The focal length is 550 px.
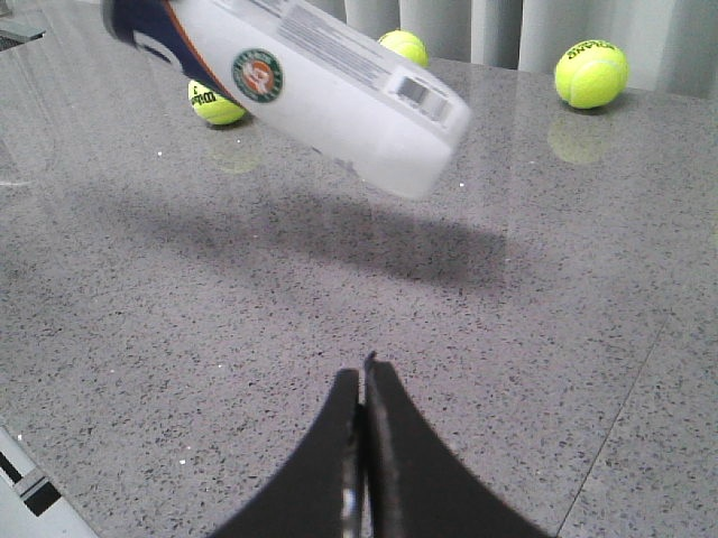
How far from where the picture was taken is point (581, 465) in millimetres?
260

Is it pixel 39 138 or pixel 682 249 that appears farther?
pixel 39 138

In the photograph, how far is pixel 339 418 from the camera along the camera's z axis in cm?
9.0

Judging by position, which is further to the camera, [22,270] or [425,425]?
[22,270]

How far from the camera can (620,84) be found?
0.505 m

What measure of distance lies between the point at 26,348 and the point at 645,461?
0.379m

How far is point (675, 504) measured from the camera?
24.1 cm

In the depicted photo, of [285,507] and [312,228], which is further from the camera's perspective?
[312,228]

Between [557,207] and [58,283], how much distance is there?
0.387 meters

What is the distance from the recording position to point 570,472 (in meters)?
0.258

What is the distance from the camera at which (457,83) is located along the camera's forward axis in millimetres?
625

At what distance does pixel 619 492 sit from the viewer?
0.248 metres

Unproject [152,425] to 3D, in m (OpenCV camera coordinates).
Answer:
(-0.119, 0.094, 0.311)

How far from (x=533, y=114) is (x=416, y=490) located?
1.729ft

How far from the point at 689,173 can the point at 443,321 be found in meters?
0.248

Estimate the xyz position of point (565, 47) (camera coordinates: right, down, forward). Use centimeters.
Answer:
(22.5, -23.3, 61.4)

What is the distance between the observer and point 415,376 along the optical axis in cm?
31.3
